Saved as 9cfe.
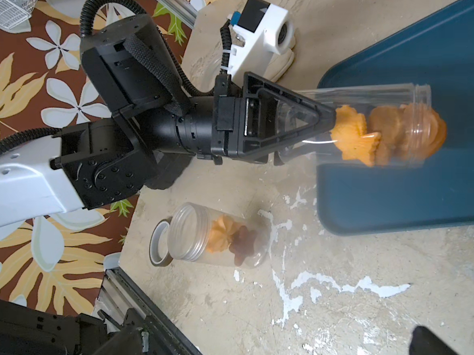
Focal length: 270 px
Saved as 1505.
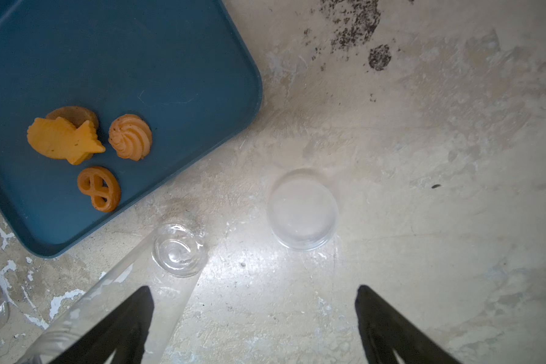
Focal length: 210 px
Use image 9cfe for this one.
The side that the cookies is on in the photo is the right.
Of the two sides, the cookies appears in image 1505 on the left.
